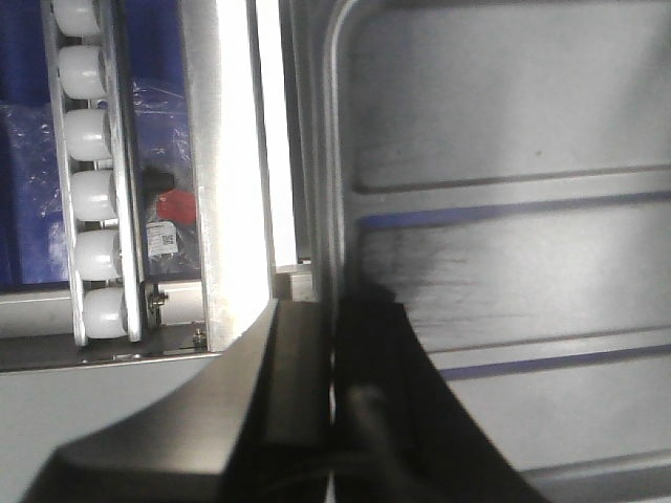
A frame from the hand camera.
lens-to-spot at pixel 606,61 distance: 0.123 m
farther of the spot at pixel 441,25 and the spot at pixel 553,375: the spot at pixel 553,375
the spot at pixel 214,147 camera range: 0.276 m
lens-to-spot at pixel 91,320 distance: 0.314 m
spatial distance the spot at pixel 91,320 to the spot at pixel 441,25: 0.277 m
